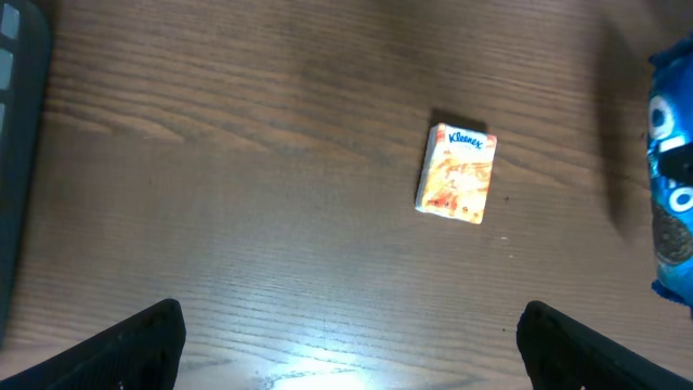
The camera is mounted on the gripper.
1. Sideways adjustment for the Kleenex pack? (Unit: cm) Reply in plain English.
8.8 cm to the right to line up with the Kleenex pack.
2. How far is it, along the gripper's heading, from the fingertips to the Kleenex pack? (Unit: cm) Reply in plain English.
The Kleenex pack is 19.4 cm ahead.
